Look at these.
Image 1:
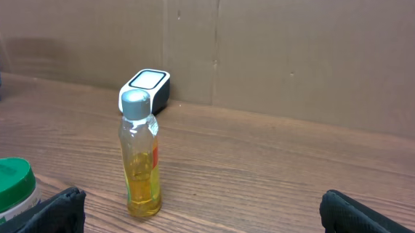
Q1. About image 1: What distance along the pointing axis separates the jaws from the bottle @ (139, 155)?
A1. 15.5 cm

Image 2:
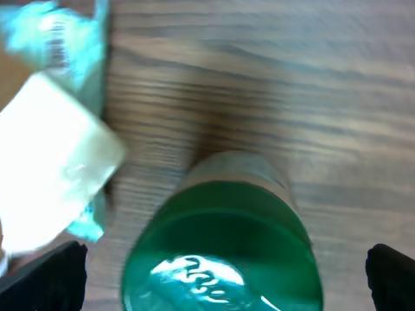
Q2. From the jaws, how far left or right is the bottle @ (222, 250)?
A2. left 0.3 cm

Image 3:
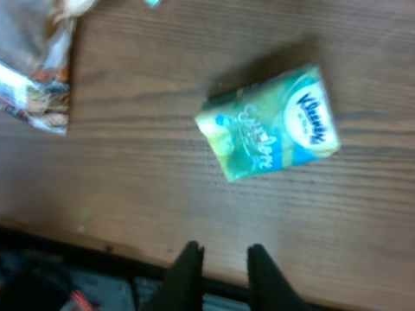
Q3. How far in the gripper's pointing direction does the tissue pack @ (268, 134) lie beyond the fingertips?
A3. 7.7 cm

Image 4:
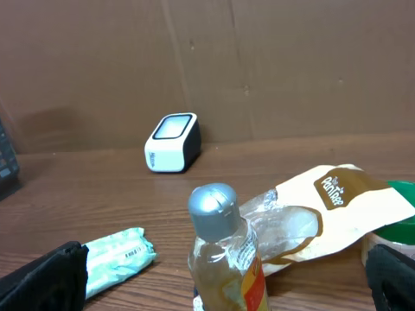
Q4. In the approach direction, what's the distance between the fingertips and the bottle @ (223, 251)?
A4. 6.3 cm

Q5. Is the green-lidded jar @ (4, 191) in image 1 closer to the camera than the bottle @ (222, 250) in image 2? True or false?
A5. false

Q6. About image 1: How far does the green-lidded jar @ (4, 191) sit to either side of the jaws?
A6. left 19.8 cm

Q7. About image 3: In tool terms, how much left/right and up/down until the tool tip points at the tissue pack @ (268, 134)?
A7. right 1.9 cm, up 1.5 cm

